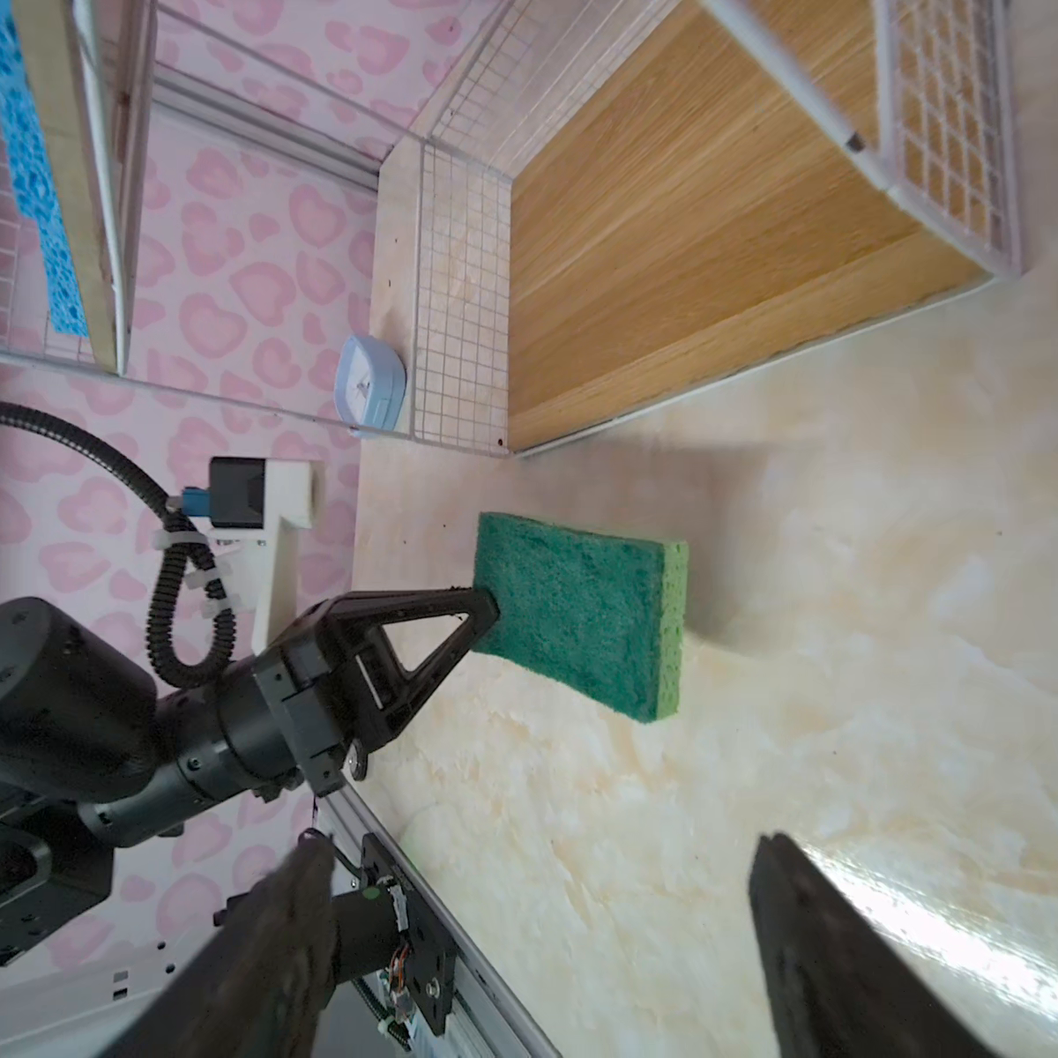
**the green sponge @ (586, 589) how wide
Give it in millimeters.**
Around 66 mm

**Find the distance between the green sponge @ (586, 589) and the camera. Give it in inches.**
Around 10.3 in

